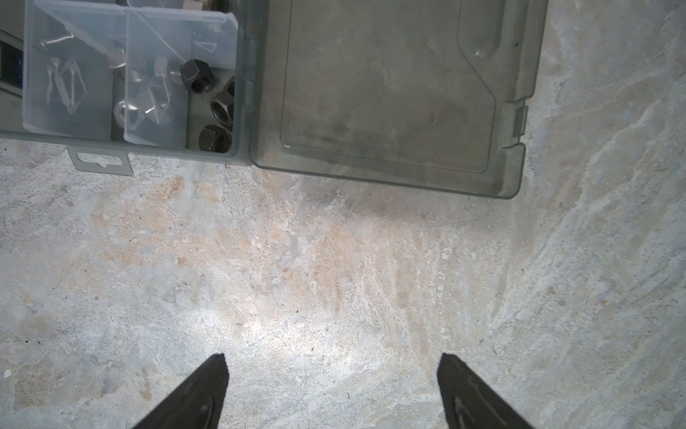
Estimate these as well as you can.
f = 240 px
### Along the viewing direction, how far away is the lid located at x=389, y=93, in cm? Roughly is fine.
Roughly 19 cm.

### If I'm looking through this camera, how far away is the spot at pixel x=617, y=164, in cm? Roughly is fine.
Maybe 19 cm.

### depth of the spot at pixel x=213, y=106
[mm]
Looks like 186 mm.

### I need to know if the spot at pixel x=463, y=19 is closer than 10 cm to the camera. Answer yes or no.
No

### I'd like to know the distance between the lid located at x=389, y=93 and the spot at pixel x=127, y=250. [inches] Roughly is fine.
Roughly 10 in.

